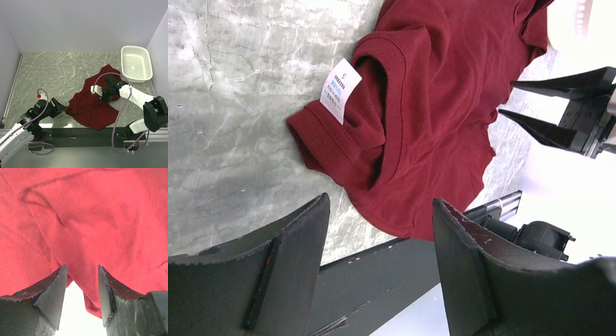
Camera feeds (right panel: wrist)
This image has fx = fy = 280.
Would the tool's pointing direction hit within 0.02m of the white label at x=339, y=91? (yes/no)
No.
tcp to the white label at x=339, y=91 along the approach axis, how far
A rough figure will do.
Only counting the approach direction, the white label at x=339, y=91 is forward of the fingertip plane by 6cm.
